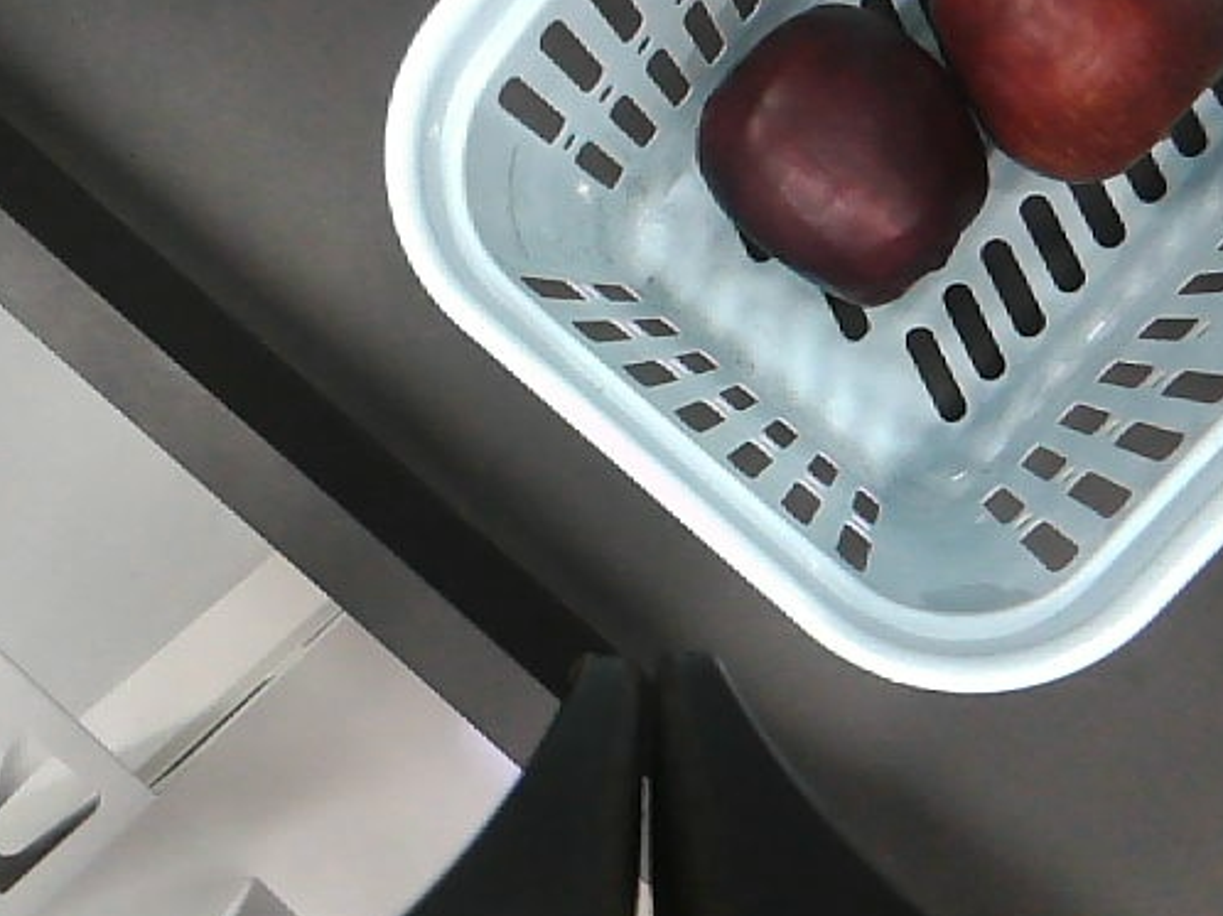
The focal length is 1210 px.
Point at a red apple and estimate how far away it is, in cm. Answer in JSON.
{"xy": [841, 148], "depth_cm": 33.5}
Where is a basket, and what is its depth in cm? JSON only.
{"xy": [976, 475], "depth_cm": 38.5}
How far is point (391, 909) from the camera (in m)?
0.56
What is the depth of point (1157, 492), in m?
0.25
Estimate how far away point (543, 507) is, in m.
0.41
